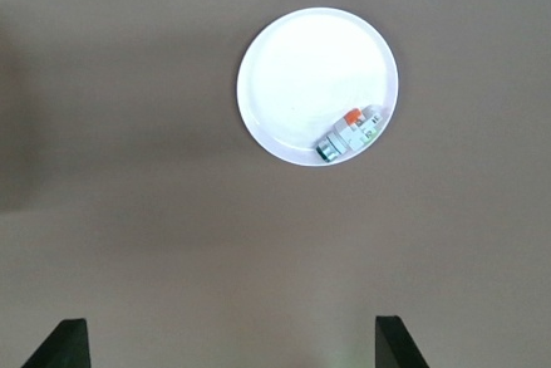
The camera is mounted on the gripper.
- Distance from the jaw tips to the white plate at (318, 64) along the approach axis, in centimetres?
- 41.4 cm
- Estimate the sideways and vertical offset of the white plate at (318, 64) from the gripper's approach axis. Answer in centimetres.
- right 7.8 cm / up 10.9 cm
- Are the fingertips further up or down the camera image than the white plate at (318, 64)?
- down
